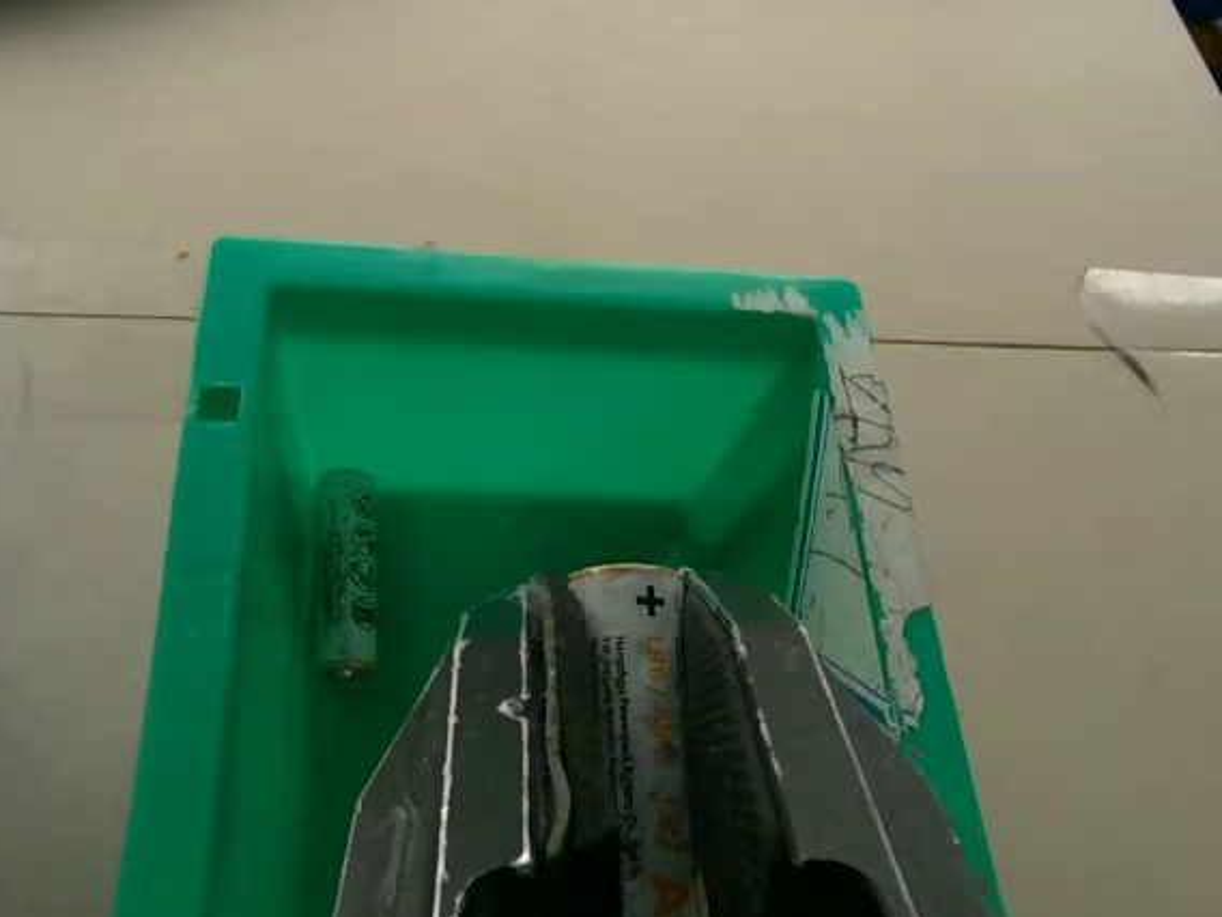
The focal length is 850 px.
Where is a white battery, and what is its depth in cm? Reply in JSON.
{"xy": [345, 489], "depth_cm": 17.0}
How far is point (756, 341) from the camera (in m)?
0.148
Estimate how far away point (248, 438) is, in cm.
12.7
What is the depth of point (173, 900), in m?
0.097
